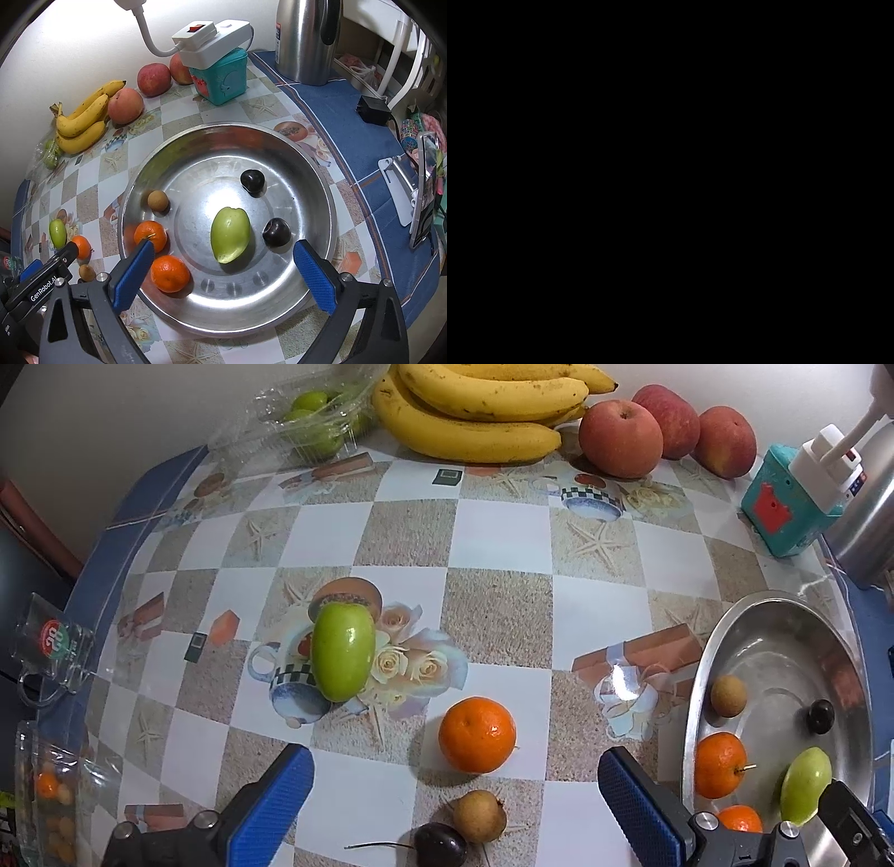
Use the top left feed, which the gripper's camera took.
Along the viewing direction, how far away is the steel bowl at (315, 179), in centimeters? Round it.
The steel bowl at (315, 179) sits about 16 cm away.
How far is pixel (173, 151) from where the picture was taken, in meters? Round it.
The depth is 0.21 m.
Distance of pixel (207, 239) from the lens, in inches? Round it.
Maybe 7 in.
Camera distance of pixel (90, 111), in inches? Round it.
That's 9 in.
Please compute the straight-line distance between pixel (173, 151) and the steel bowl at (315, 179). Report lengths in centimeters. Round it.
About 17 cm.
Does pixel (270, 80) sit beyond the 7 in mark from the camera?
yes
